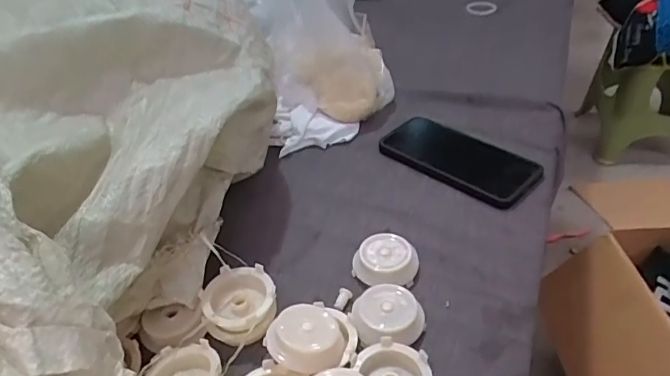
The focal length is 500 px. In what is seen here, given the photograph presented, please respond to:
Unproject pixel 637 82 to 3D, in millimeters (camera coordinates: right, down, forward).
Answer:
(947, -331, 1561)

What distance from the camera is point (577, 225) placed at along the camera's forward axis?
1500 mm

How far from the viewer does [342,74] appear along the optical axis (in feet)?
1.977

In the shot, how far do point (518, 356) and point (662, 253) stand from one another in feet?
2.527

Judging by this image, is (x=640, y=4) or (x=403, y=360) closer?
(x=403, y=360)

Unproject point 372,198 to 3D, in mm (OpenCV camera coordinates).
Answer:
(38, 10, 503)

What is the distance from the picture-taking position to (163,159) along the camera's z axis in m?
0.348

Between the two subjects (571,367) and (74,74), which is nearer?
(74,74)

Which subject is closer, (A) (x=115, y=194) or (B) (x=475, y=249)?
(A) (x=115, y=194)

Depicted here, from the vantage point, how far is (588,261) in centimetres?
89.7

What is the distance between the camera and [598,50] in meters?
2.014

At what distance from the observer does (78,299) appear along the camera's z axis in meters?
0.235

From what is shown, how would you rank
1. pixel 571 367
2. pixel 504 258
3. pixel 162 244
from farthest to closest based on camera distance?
1. pixel 571 367
2. pixel 504 258
3. pixel 162 244

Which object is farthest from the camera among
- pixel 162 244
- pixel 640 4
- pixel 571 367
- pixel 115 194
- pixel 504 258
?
pixel 640 4

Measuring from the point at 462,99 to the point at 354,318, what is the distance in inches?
15.18

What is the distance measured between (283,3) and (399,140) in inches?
9.35

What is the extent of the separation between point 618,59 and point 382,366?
1.443 metres

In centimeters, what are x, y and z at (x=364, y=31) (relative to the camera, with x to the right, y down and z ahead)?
(4.2, -21.9, 69.6)

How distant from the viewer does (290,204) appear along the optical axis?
51.0 cm

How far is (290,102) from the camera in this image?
0.629 meters

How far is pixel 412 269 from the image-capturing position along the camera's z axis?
0.414m

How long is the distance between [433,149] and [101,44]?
0.337m

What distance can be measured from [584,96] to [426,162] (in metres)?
1.734
